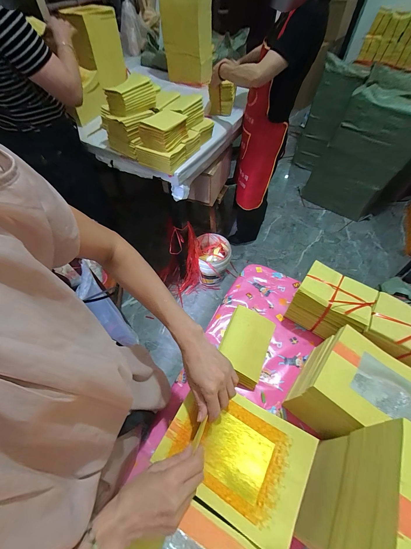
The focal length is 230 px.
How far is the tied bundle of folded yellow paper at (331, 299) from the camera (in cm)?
62.1
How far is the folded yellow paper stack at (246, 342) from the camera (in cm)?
59.6
